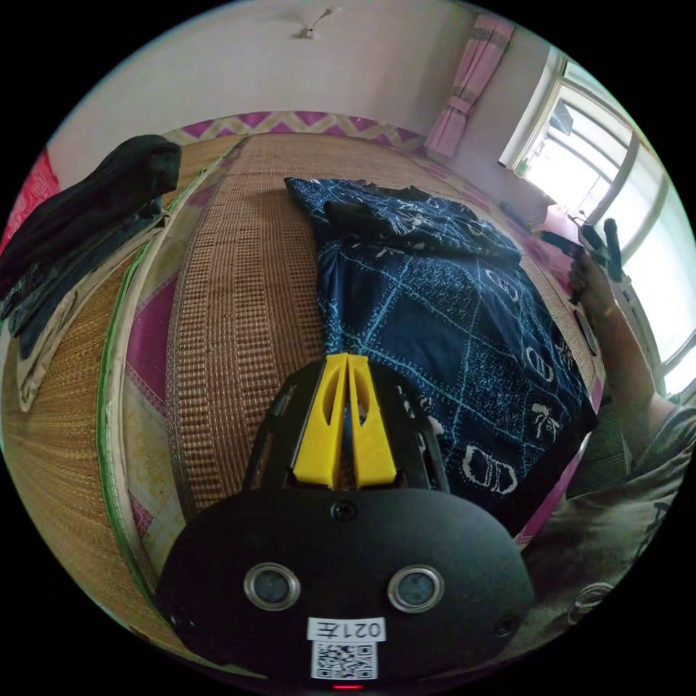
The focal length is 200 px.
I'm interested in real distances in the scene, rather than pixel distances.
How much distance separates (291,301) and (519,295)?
398 millimetres

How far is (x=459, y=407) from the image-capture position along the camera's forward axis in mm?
187

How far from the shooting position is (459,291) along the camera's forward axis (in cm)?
25.2

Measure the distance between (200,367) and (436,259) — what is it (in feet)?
1.078

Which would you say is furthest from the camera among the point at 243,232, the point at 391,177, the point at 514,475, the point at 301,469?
the point at 391,177

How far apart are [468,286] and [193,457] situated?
374 mm

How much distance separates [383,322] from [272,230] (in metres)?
0.207

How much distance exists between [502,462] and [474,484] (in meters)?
0.049

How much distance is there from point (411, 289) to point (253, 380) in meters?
0.200

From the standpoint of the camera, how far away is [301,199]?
0.271 metres

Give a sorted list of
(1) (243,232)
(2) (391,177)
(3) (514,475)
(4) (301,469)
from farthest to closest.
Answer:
1. (2) (391,177)
2. (1) (243,232)
3. (3) (514,475)
4. (4) (301,469)

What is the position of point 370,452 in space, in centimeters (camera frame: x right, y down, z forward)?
(0.7, 3.5, 6.8)

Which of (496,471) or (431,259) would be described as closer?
(496,471)

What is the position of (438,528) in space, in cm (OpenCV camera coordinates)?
(2.4, 4.6, 4.0)

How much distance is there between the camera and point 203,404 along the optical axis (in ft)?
0.467

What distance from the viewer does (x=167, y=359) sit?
148mm

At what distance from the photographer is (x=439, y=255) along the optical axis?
0.928ft

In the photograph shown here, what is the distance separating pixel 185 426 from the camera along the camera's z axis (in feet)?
0.428

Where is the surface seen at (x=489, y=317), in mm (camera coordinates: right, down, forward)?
(194, -53, 246)

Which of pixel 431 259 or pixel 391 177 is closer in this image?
pixel 431 259

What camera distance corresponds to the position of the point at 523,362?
0.755ft

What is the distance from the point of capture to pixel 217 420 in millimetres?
141
